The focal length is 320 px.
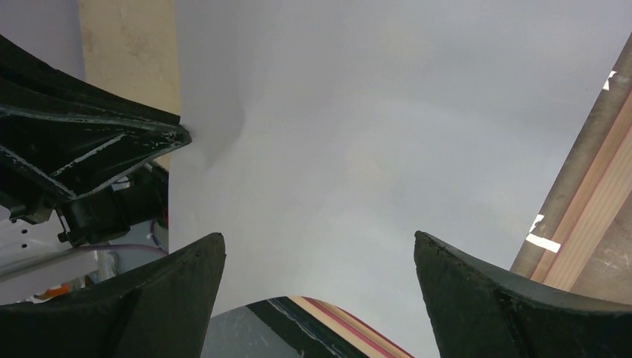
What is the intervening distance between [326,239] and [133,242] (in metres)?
0.527

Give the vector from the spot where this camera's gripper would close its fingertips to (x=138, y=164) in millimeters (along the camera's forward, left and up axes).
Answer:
(60, 117, 39)

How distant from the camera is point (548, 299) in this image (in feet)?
0.231

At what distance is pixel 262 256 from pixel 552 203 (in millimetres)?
323

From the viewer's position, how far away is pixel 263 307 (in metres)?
0.452

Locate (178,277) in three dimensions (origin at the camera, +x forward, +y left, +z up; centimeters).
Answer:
(9.9, 4.4, -2.9)

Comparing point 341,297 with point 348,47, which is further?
point 341,297

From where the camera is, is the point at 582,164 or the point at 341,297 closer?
the point at 582,164

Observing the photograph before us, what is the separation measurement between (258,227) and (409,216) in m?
0.207

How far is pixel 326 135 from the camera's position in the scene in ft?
1.034

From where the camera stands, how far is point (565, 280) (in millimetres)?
221

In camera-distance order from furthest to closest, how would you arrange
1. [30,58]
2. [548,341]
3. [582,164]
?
[582,164], [30,58], [548,341]

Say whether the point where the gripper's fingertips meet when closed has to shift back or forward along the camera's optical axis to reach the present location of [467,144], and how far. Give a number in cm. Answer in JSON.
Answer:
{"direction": "forward", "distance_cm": 9.1}

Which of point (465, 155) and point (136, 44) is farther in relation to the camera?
point (136, 44)

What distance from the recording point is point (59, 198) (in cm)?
19.8

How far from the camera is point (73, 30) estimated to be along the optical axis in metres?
0.602

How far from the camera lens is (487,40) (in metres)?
0.215

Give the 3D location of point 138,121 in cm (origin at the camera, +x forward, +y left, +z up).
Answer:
(19.0, 10.9, 3.7)

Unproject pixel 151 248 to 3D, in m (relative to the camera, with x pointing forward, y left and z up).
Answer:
(0.624, 0.331, -0.126)

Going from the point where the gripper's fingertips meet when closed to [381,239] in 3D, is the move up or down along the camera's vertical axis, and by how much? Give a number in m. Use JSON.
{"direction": "down", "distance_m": 0.026}

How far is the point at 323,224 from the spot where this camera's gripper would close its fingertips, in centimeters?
19.8

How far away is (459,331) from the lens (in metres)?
0.099

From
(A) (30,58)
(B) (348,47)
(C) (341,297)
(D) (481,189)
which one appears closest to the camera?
(A) (30,58)

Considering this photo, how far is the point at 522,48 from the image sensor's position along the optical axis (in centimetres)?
20.4

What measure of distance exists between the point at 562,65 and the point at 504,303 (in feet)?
0.614

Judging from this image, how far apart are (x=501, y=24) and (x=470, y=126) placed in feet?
0.223

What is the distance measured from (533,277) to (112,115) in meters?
0.299
